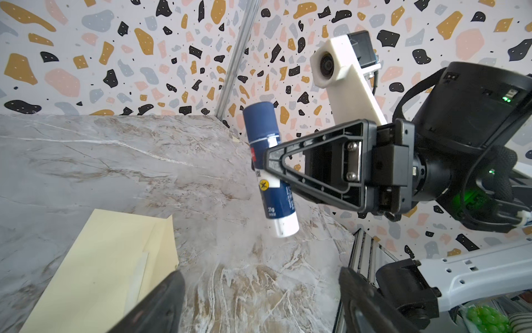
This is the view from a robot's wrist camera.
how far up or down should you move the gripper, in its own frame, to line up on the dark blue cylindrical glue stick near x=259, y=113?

0.064 metres up

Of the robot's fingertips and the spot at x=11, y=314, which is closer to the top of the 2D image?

the robot's fingertips

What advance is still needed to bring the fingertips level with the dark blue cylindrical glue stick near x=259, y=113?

~0.081 metres

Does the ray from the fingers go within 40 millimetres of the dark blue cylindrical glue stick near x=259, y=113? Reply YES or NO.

NO

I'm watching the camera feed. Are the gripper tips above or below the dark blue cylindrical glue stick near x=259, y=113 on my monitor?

below

